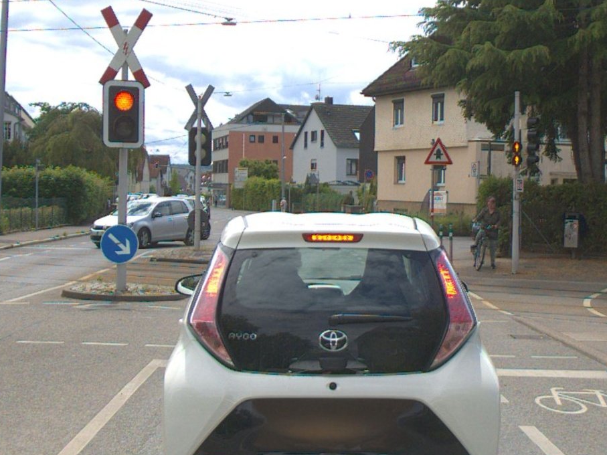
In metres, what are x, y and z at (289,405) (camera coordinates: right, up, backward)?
(-0.06, -0.76, -4.84)

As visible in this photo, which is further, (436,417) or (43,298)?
(43,298)

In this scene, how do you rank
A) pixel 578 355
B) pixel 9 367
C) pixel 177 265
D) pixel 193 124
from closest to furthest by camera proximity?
pixel 9 367 < pixel 578 355 < pixel 177 265 < pixel 193 124

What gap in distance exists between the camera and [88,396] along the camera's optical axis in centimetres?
858

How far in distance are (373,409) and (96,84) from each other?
12.8 meters

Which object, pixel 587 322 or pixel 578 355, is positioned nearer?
pixel 578 355

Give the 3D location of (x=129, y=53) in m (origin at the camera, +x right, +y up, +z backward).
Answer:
(-2.76, 2.63, -17.19)

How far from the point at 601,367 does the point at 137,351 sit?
4776 mm

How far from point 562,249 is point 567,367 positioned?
58.2 ft

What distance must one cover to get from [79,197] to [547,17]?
116 feet

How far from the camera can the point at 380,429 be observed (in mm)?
5123

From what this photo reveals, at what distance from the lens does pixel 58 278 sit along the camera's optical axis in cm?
2177

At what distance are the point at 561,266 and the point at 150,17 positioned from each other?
42.8 feet

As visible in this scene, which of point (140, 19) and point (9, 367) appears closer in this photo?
point (9, 367)

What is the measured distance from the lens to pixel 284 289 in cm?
508

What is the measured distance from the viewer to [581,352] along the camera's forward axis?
472 inches

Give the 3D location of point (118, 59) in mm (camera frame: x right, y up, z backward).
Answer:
(-2918, 2541, -17108)

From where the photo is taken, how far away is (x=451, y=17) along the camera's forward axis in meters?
27.0

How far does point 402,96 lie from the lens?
5569 centimetres

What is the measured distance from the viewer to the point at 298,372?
4829 mm

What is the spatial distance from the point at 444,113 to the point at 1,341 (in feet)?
137

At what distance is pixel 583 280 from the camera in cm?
2347

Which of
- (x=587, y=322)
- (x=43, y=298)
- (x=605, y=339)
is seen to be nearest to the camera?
(x=605, y=339)
